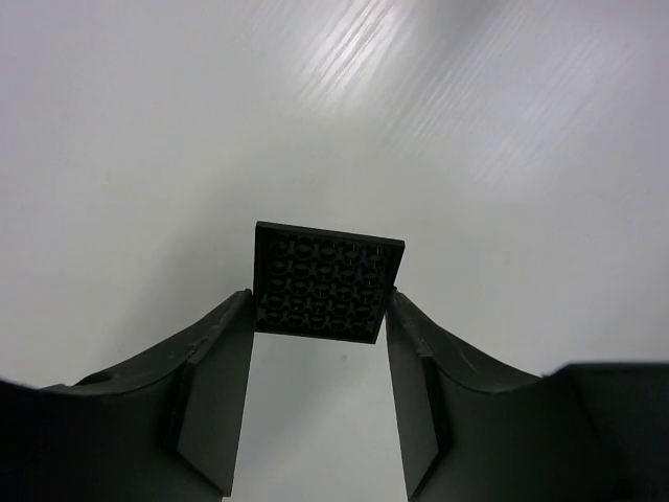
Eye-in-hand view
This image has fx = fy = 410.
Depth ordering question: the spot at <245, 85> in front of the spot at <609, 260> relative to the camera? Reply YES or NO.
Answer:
YES.
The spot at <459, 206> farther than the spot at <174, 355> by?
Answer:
14.2cm.
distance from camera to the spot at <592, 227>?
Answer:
23.9cm.
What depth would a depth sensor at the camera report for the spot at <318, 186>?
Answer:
22.1cm.
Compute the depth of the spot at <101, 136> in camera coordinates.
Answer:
20.6cm.
